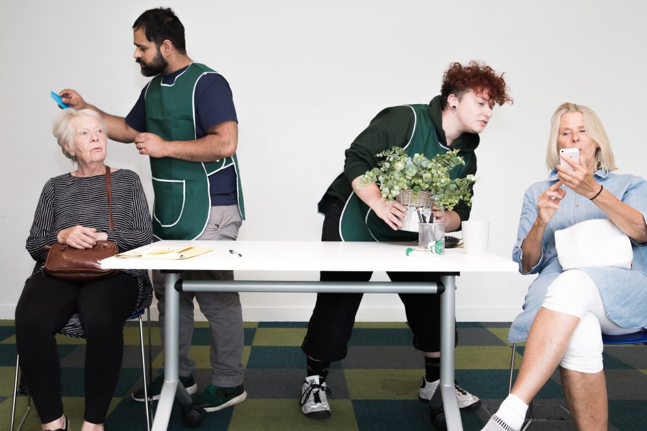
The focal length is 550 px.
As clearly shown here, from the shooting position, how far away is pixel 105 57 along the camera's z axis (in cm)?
348

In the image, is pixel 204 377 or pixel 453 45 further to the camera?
pixel 453 45

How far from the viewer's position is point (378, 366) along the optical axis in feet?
9.12

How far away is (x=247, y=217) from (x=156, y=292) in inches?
49.2

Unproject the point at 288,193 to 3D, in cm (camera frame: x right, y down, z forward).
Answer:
(-23, -14, 358)

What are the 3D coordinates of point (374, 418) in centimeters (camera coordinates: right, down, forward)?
(20, 81, 216)

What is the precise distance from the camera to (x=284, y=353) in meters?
2.99

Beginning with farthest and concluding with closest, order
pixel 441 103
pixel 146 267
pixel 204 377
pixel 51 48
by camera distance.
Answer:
pixel 51 48 → pixel 204 377 → pixel 441 103 → pixel 146 267

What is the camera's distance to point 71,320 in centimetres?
189

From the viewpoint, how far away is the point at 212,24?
3.47m

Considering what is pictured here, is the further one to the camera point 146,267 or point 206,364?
point 206,364

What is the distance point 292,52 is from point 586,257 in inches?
93.1

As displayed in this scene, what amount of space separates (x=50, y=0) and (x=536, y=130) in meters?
3.24

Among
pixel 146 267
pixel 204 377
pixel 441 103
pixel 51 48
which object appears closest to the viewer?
pixel 146 267

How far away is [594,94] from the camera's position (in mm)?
3619

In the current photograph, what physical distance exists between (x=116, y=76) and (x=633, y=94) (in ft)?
11.1

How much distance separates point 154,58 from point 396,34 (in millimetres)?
1797

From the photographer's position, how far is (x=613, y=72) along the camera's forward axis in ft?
11.9

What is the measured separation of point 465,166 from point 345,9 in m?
1.83

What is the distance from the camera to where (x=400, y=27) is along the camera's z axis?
11.6 ft

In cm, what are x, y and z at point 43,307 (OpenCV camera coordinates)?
(-94, 31, 184)

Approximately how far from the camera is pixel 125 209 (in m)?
2.14

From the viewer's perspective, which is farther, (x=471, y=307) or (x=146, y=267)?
(x=471, y=307)
